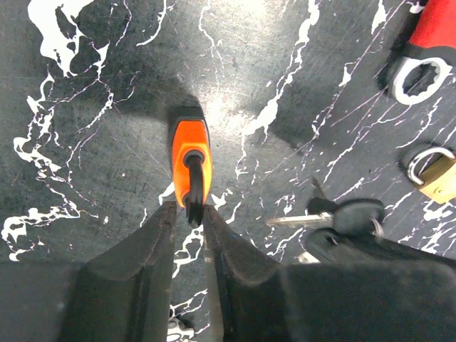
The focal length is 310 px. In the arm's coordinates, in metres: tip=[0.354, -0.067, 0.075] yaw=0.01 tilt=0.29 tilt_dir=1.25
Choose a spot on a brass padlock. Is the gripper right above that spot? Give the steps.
Brass padlock: at (452, 174)
Going straight down, the gripper lands at: (187, 210)
Gap right in the image ~ 0.198 m
Gap up in the image ~ -0.027 m (measured in the arm's xy plane; from this camera angle, the point appears above the landing spot)
Image right, in the arm's axes = (cos(yaw), sin(yaw)) = (cos(0.01), sin(0.01)) = (1.000, 0.010)
Image up, in the arm's axes = (-sin(yaw), cos(yaw)) = (-0.010, 1.000)
Move = gap right * image right + gap up * image up = 0.198 * (1.000, 0.010) + (-0.027) * (-0.010, 1.000) = (0.198, -0.025) m
Goal = tip + move = (0.354, -0.067) + (0.198, -0.025) = (0.552, -0.092) m
Distance to move = sqrt(0.198**2 + (-0.025)**2) = 0.200 m
Lined up (within 0.02 m)? 0.200 >= 0.02, so no
